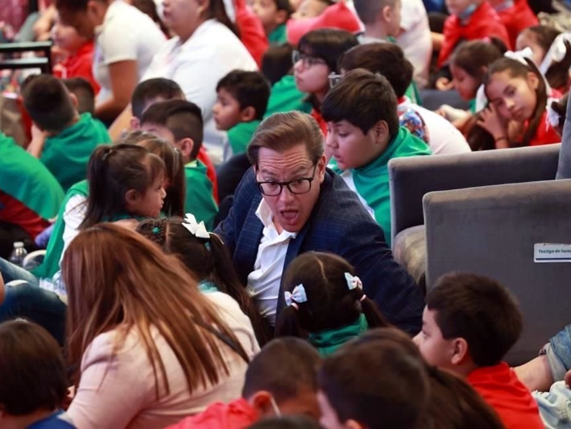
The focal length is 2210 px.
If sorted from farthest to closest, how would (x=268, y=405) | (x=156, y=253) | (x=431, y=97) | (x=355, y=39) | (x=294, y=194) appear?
(x=431, y=97)
(x=355, y=39)
(x=294, y=194)
(x=156, y=253)
(x=268, y=405)

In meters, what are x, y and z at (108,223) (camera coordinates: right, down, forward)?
(-0.36, 0.02, 4.45)

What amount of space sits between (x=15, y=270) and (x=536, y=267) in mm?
1610

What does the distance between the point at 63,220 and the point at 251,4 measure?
761 cm

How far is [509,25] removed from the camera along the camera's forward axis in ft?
43.5

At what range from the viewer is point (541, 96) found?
27.3ft

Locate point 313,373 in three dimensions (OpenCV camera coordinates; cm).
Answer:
(5, 26, 369)

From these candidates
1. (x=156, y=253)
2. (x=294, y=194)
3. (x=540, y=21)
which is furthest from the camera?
(x=540, y=21)

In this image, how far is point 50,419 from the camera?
4002 millimetres

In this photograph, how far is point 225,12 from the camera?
33.9 feet

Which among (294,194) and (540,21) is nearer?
(294,194)

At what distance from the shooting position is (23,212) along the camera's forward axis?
8520 millimetres

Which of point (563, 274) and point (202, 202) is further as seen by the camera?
point (202, 202)

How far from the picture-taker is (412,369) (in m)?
3.25

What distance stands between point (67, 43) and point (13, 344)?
7.82 metres

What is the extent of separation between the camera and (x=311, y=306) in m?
4.86

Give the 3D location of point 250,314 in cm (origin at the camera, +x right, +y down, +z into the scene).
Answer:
(-9, 25, 561)

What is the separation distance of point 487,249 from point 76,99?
4.19m

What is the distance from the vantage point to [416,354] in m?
3.55

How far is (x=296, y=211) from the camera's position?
556 cm

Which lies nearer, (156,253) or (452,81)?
(156,253)

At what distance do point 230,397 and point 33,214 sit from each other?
4.41 meters

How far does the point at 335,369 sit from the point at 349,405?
8cm
